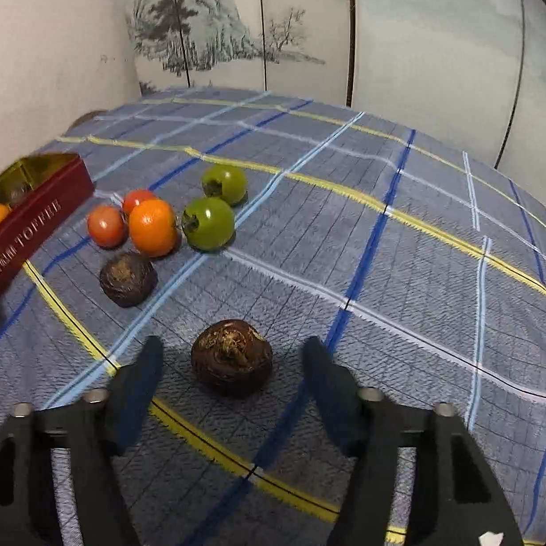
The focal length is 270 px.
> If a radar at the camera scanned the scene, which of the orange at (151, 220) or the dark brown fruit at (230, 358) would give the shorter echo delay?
the dark brown fruit
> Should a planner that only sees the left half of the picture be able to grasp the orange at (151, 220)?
yes
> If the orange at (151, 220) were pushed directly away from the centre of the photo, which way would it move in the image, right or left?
left
